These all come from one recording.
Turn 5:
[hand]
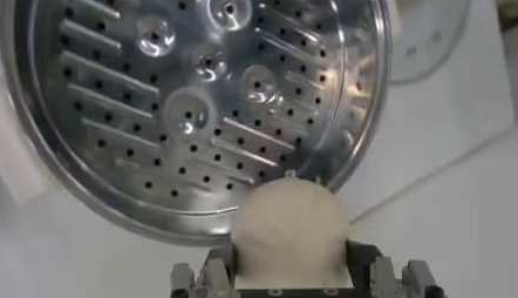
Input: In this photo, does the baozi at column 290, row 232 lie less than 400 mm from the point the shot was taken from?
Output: Yes.
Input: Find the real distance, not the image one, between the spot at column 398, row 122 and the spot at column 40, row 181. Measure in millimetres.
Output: About 517 mm.
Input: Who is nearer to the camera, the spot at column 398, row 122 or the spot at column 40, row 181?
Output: The spot at column 40, row 181.
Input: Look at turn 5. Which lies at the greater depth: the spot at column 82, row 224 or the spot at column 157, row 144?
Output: The spot at column 82, row 224.
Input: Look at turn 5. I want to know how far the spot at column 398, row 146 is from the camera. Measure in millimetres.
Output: About 629 mm.
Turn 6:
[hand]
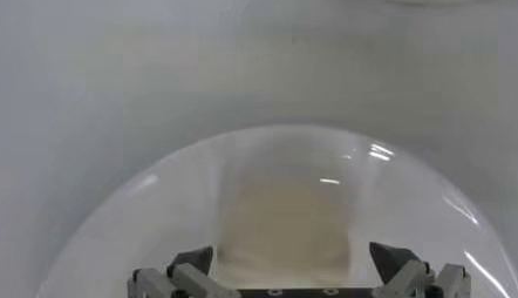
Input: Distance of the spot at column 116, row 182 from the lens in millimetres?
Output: About 245 mm.
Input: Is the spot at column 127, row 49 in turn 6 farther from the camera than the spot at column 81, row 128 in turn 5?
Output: No.
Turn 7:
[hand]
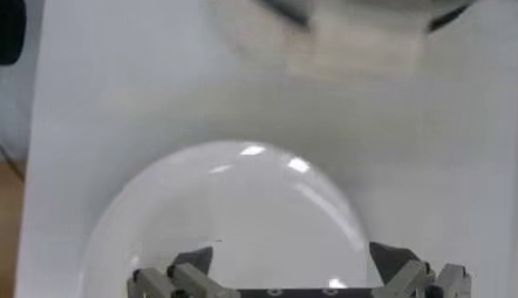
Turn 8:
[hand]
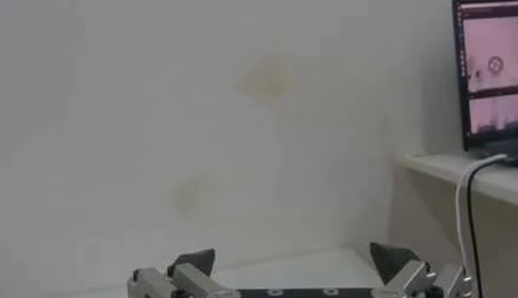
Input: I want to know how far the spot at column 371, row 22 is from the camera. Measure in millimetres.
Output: About 698 mm.
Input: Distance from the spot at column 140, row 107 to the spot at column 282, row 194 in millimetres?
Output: About 289 mm.
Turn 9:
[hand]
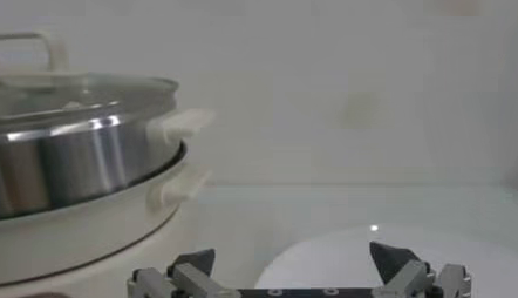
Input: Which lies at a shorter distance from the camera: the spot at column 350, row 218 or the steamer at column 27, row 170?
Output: The steamer at column 27, row 170.
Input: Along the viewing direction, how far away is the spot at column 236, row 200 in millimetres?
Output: About 669 mm.
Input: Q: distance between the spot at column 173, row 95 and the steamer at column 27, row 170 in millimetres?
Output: About 164 mm.
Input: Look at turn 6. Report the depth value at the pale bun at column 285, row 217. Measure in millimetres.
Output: About 241 mm.
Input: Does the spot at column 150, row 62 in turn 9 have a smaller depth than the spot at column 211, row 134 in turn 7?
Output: No.
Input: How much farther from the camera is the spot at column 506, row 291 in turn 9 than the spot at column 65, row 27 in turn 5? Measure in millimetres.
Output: 68 mm.
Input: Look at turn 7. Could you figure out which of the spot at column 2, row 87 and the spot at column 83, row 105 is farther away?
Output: The spot at column 2, row 87.
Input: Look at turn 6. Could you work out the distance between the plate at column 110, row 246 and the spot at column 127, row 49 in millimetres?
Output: About 122 mm.
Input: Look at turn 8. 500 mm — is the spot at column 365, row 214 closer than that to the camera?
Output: No.
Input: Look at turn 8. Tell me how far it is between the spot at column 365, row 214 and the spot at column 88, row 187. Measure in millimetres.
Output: About 499 mm.
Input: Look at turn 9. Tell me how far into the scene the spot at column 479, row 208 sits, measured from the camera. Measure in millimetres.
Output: About 601 mm.
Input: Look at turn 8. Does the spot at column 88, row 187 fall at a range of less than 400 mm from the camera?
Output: No.
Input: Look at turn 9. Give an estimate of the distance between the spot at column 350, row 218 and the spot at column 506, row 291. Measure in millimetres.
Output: About 230 mm.
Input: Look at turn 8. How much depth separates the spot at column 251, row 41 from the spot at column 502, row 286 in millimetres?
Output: About 111 mm.
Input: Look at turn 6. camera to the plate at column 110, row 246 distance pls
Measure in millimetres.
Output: About 227 mm.
